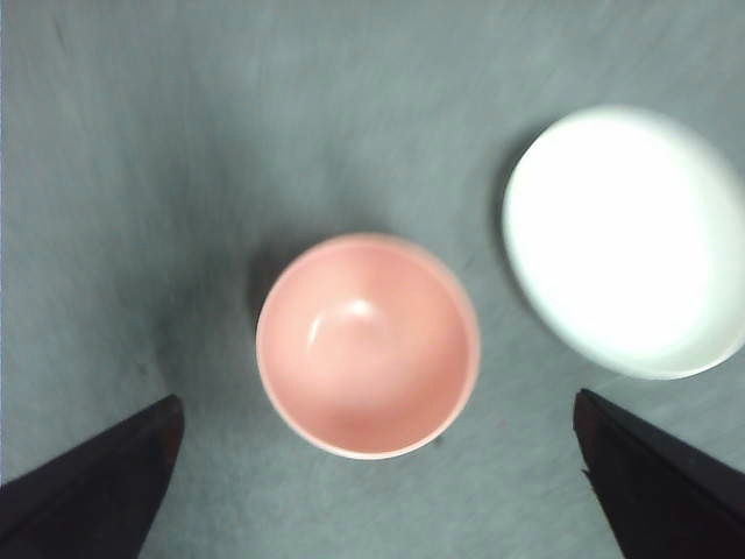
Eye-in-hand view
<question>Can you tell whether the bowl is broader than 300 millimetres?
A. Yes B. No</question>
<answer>B</answer>
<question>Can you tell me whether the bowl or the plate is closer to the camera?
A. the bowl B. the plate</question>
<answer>A</answer>
